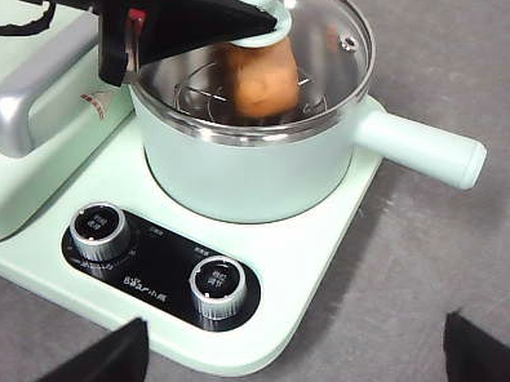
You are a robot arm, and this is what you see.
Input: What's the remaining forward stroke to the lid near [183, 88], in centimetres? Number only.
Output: 31.1
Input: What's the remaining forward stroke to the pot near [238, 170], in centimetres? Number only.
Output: 22.4
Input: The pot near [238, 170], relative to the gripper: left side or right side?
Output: left
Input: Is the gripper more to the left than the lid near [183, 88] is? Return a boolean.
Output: False
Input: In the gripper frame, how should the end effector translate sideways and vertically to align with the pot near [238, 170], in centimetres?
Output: left by 3.5, down by 4.0
